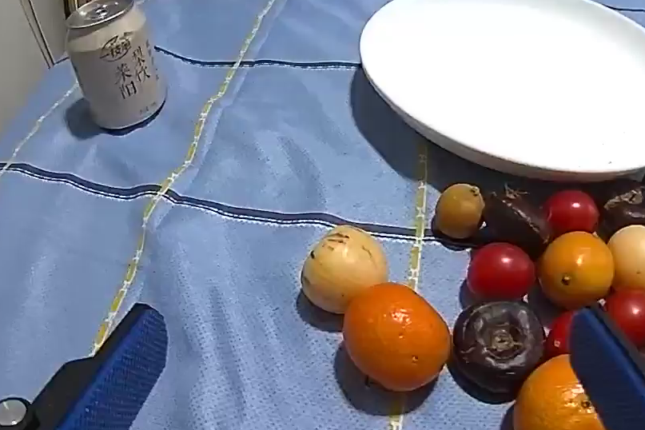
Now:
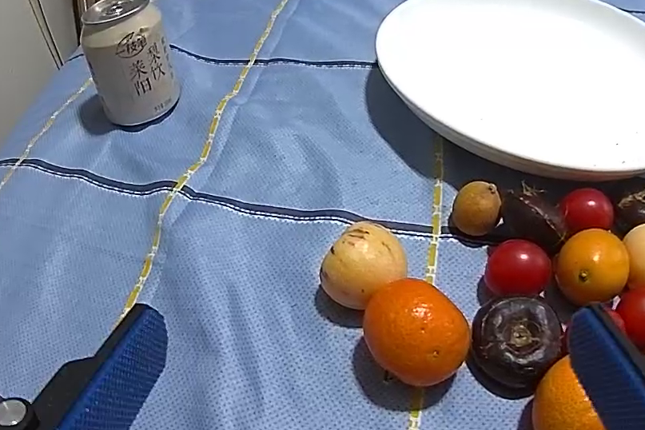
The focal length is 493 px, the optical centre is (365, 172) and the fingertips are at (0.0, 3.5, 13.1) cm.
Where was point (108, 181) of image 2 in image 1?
[93, 184]
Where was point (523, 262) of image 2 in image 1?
[505, 265]
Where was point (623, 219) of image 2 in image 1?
[609, 221]
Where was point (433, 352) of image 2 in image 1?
[412, 357]
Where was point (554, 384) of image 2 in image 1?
[535, 390]
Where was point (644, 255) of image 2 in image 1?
[629, 257]
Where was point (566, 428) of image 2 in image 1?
out of view
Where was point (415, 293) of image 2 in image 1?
[394, 298]
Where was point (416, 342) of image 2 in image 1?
[395, 347]
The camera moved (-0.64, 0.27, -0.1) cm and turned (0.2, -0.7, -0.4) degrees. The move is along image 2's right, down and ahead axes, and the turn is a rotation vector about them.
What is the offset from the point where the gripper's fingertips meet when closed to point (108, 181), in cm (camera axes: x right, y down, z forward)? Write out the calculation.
Match in image 1: (93, 184)
Lens distortion: too large to triangulate
Depth by eye: about 30.1 cm
Right of the camera: about -17.4 cm
Down from the camera: about 0.5 cm
From the fingertips = (right, down, depth) - fingertips = (-17.4, 0.5, 30.1) - (0.0, 3.5, 13.1) = (-17.4, -3.0, 17.0) cm
Between the fingers? no
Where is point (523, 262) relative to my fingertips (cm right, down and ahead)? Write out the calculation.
Match in image 1: (505, 265)
Lens distortion: too large to triangulate
Depth by eye: about 21.8 cm
Right of the camera: about 7.3 cm
Down from the camera: about 4.2 cm
From the fingertips = (right, down, depth) - fingertips = (7.3, 4.2, 21.8) - (0.0, 3.5, 13.1) = (7.3, 0.7, 8.7) cm
Between the fingers? no
